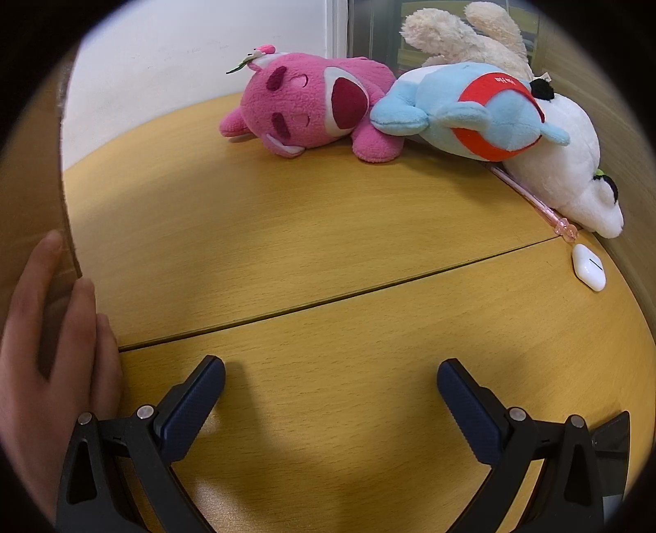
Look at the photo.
| the pink pen at pixel (533, 201) → the point at (384, 183) length | 7.1 in |
| which farther the point at (344, 387) or the pink pen at pixel (533, 201) | the pink pen at pixel (533, 201) |
| depth to the pink plush at pixel (311, 107) | 7.8 in |
| the desk at pixel (286, 229) depth (from camera) | 7.1 in |
| the point at (495, 180) z distance from camera | 9.0 in |
| nearer item, the point at (384, 183) vs the point at (381, 376) | the point at (381, 376) |
| farther target (the point at (348, 207), the point at (161, 337)) | the point at (348, 207) |
| depth of the point at (143, 333) | 5.0 in |
